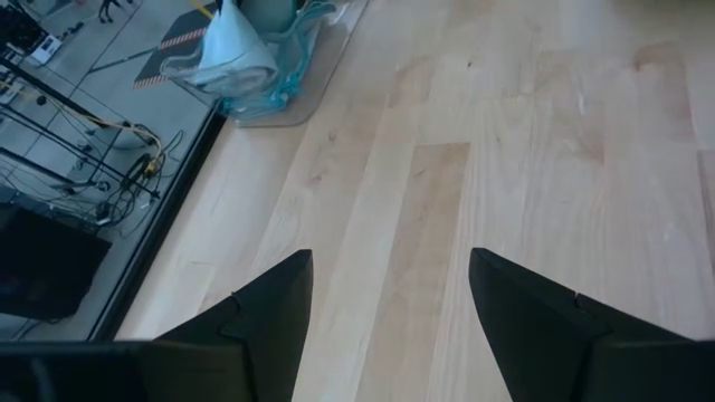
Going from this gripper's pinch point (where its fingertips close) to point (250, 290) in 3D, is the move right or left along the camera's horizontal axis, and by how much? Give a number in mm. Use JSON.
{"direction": "left", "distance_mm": 33}

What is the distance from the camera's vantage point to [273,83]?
1.360 ft

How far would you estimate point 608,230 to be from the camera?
22.1 cm

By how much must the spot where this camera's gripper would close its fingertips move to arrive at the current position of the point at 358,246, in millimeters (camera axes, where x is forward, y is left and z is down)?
(192, 12, 16)

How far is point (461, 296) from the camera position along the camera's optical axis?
243mm

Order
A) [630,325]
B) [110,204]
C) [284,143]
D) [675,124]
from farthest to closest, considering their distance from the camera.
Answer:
[110,204] → [284,143] → [675,124] → [630,325]

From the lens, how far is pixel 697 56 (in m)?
0.247

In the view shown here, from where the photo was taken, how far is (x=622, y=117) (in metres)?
0.251

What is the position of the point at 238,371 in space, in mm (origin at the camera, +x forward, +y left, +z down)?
(56, 19, 26)

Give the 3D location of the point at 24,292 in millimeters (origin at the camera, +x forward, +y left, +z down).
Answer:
(1787, 1681, 440)

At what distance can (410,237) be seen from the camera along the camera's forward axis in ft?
0.928

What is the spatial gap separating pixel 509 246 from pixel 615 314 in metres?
0.187

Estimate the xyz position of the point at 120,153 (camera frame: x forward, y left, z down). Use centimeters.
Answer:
(261.2, 175.2, -36.8)

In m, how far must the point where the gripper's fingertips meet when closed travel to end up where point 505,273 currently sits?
0.034

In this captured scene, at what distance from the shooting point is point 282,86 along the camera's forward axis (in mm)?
427

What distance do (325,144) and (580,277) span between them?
261 mm

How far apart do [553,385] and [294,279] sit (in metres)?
0.057

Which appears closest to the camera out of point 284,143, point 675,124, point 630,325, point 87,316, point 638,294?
point 630,325

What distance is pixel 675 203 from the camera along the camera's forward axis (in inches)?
8.33

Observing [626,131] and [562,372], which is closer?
[562,372]

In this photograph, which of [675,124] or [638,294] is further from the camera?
[675,124]

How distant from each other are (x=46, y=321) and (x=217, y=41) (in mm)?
2336

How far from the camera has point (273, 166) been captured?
1.333ft

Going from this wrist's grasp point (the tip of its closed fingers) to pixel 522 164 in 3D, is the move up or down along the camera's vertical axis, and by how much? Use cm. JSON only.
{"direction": "up", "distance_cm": 4.8}

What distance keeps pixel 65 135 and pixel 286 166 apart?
328.3 centimetres

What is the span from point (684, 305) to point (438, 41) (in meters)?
0.308
